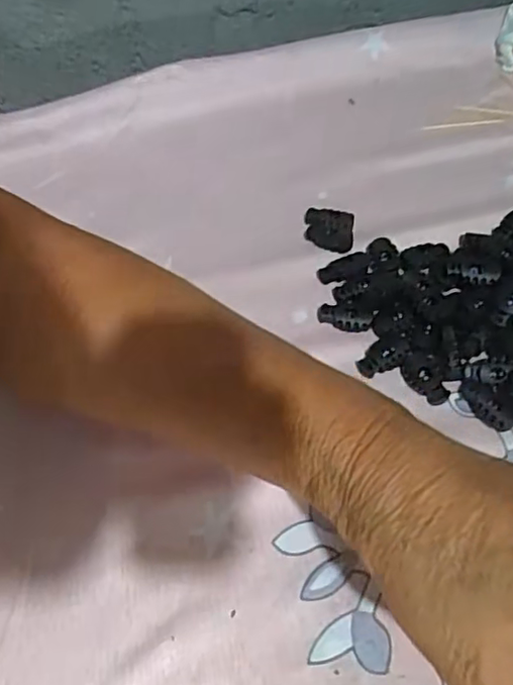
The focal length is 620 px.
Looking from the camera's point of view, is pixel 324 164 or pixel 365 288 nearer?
pixel 365 288

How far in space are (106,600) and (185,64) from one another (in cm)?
35.0

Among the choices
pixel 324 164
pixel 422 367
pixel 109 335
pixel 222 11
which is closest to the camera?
pixel 109 335

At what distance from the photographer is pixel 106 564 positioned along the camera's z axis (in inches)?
10.95

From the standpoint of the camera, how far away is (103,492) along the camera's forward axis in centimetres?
29.6

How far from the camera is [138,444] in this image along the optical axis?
11.67 inches

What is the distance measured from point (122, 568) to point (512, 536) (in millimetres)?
175

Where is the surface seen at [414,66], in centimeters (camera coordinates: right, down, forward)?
(11.6, -20.3, 46.6)

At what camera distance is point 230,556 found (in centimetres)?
28.3

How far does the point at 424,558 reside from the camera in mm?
179

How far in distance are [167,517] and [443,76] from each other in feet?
1.224

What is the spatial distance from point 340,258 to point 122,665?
0.240 meters

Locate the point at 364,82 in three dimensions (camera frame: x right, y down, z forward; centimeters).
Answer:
(7.6, -18.5, 44.9)

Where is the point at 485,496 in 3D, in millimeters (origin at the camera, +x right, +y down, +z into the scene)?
(66, 44, 181)

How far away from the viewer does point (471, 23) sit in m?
0.481

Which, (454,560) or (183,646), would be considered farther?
(183,646)

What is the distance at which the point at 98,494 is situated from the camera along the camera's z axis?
11.63 inches

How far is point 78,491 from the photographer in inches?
11.63

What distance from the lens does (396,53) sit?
46.5 centimetres

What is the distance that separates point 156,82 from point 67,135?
0.237 ft

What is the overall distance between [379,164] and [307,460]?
10.59 inches

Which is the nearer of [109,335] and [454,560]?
[454,560]

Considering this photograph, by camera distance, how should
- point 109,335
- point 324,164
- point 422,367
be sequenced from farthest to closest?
1. point 324,164
2. point 422,367
3. point 109,335
